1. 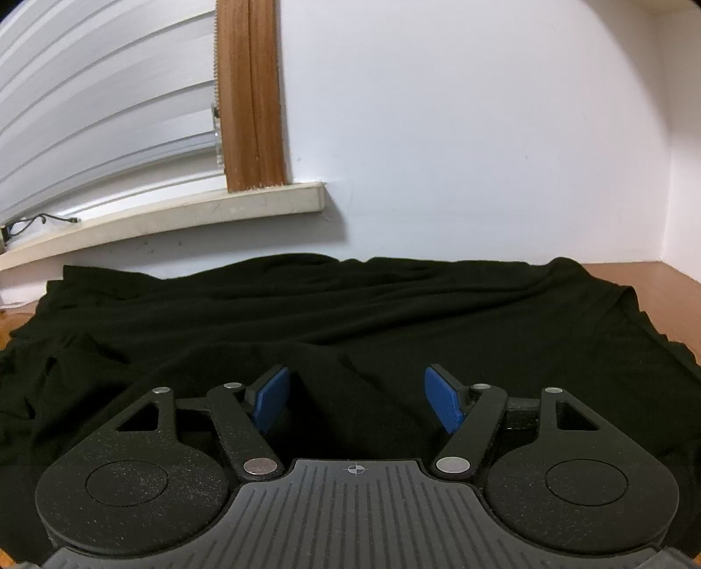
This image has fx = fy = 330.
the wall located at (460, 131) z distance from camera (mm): 325
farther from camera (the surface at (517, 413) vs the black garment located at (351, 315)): black garment located at (351, 315)
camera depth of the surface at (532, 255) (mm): 391
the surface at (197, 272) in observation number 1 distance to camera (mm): 390
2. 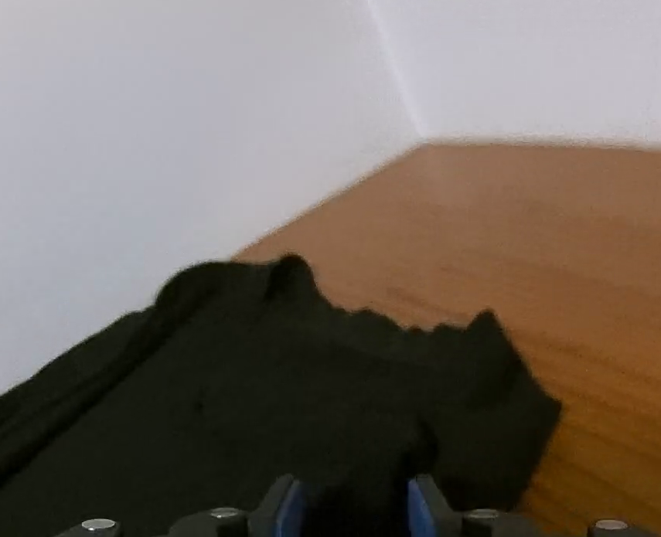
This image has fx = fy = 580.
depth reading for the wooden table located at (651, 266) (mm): 242
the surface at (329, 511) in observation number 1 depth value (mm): 46
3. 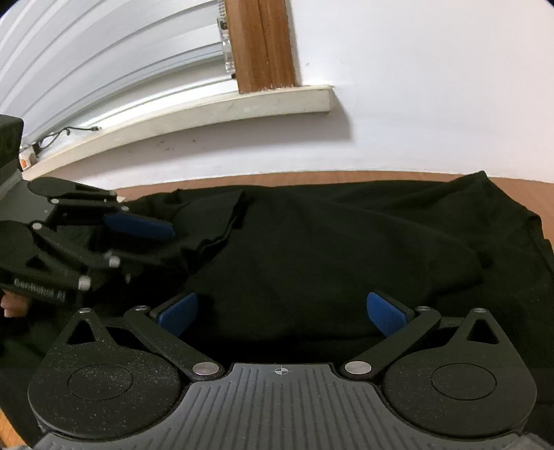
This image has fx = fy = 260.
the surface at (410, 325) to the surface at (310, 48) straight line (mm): 295
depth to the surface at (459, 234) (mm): 181
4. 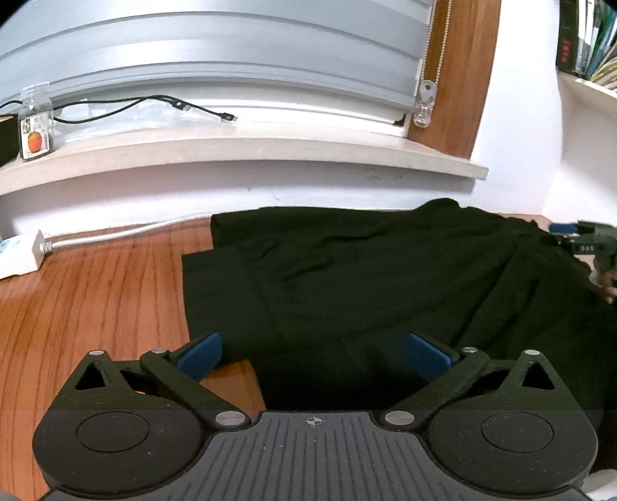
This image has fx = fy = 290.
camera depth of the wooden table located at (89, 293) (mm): 202
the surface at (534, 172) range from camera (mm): 598
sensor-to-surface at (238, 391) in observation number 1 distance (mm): 94
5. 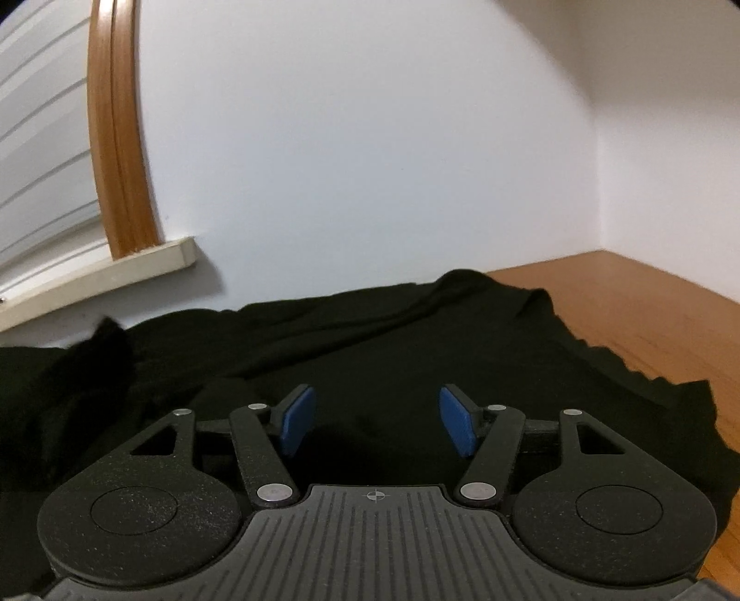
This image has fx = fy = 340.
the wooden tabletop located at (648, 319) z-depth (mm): 258
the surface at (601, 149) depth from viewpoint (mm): 377
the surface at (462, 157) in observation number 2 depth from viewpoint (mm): 492
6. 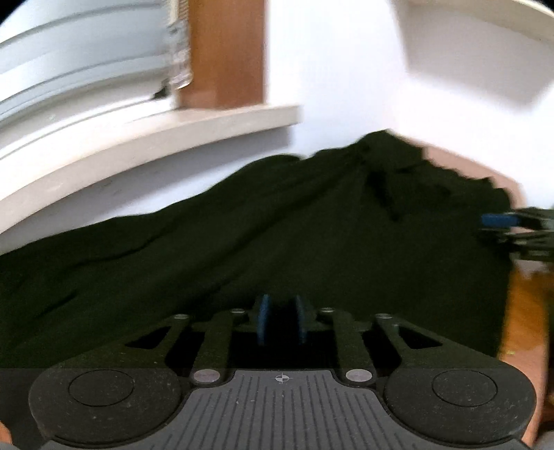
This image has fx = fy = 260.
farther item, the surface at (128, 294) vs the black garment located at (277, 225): black garment located at (277, 225)
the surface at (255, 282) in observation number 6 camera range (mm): 175
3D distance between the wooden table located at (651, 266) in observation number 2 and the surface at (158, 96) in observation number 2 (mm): 376
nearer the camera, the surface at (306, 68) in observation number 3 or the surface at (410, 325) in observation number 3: surface at (410, 325) in observation number 3
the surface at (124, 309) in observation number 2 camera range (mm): 454
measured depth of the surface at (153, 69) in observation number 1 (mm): 326
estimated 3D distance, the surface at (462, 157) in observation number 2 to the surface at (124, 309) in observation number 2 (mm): 312
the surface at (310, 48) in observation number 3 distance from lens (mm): 240
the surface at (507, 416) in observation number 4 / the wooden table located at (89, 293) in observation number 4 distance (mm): 292
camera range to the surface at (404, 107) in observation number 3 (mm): 262
